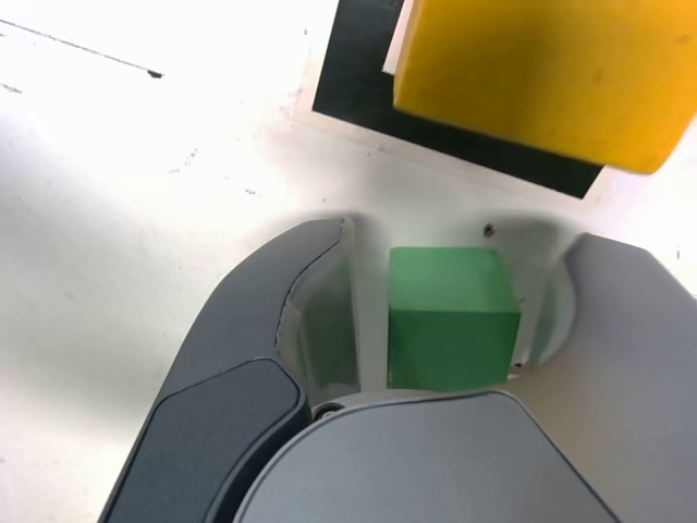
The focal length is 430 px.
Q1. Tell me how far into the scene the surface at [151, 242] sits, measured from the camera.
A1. approximately 6.7 inches

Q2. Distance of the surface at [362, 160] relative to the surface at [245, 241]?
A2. approximately 2.2 inches

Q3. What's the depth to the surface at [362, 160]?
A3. approximately 5.7 inches

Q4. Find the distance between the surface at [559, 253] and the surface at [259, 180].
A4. approximately 4.4 inches

